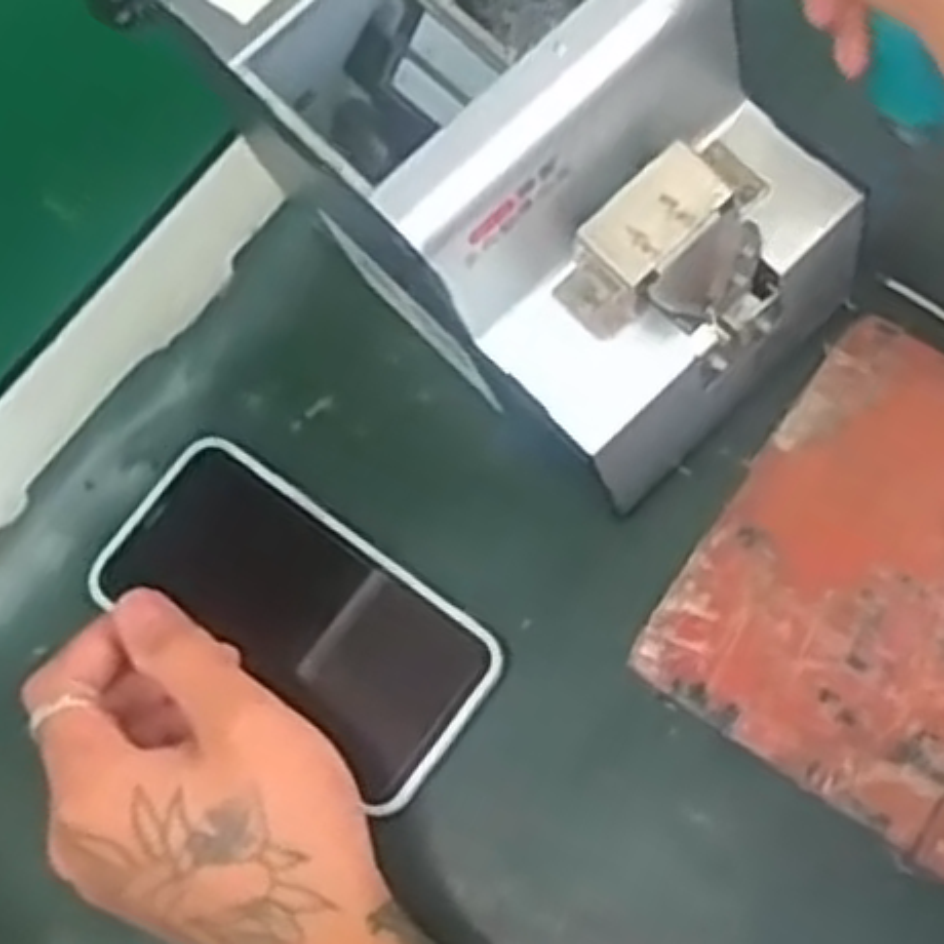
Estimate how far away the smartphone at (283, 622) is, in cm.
49.4
